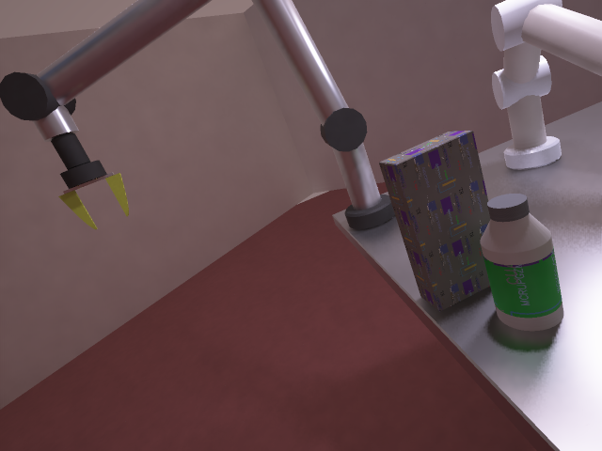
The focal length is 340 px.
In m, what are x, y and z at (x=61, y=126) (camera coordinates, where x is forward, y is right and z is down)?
(0.603, -0.421, -0.175)

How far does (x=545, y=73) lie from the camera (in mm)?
579

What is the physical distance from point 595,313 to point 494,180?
398 mm

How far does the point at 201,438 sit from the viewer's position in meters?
1.576

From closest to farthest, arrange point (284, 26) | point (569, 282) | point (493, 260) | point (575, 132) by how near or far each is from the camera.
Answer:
point (493, 260), point (569, 282), point (284, 26), point (575, 132)

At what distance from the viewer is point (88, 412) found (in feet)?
6.908

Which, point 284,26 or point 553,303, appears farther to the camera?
point 284,26

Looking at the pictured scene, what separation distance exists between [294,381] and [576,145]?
1490 millimetres

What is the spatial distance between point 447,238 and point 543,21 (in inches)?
14.57

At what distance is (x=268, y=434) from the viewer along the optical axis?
4.781 feet

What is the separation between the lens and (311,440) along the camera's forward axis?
4.448ft

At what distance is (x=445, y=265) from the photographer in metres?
0.366

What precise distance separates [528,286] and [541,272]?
0.050 feet

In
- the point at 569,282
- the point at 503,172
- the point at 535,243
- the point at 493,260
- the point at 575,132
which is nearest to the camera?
the point at 535,243

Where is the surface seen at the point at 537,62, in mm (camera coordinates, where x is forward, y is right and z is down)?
(565, 391, -269)

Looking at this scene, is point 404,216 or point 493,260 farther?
point 404,216

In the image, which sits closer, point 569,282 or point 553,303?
point 553,303

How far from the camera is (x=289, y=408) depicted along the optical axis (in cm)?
154.5

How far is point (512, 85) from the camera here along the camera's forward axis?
0.597m

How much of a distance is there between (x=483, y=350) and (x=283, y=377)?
5.231ft

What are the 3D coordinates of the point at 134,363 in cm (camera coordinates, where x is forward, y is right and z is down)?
(244.8, -119.4, 98.5)

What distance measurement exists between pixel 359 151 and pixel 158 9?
40.7 centimetres

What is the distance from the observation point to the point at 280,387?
1.683 metres
